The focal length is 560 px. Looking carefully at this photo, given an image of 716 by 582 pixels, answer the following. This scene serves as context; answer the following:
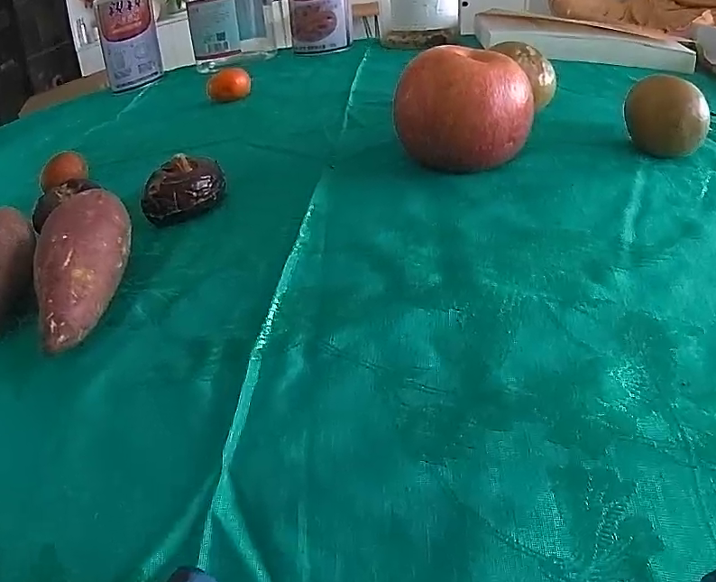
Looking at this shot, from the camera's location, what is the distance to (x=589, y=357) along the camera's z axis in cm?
15.0

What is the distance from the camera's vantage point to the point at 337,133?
323 mm

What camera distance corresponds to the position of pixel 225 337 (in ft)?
0.585

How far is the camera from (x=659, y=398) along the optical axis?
0.441ft

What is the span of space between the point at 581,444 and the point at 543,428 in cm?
1.1

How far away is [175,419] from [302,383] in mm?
39

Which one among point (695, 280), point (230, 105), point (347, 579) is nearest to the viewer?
point (347, 579)

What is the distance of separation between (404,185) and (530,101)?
0.238 ft

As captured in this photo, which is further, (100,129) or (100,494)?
(100,129)

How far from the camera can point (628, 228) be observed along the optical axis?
0.680 ft

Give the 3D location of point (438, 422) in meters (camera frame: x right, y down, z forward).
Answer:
(0.020, 0.033, 0.138)

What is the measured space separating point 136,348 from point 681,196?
0.793 feet

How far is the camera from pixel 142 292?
20.9cm

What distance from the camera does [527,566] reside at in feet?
0.335

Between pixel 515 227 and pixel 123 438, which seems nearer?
pixel 123 438

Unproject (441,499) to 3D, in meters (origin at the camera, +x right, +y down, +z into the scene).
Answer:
(0.019, 0.047, 0.119)

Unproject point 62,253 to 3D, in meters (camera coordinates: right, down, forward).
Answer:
(-0.109, -0.019, 0.185)

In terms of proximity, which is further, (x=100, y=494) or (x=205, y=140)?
(x=205, y=140)

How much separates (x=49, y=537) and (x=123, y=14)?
1.827 ft

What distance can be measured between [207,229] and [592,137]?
21.2 centimetres

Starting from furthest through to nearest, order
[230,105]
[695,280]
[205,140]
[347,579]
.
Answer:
1. [230,105]
2. [205,140]
3. [695,280]
4. [347,579]

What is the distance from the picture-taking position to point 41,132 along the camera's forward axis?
19.92 inches

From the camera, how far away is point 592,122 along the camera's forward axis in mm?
315
